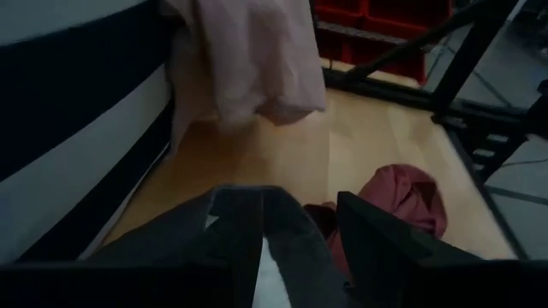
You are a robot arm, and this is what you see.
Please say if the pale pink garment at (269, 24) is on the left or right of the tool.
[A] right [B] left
[B]
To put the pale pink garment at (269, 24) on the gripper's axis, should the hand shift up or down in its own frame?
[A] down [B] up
[B]
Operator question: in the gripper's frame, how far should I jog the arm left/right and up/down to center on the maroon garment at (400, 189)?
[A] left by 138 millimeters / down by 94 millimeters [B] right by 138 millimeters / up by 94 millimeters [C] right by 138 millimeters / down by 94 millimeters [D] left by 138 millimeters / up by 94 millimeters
[C]
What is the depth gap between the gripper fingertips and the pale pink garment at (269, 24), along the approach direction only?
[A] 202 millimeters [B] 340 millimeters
[A]
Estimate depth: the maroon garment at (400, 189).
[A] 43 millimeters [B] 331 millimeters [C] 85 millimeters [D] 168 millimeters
[B]
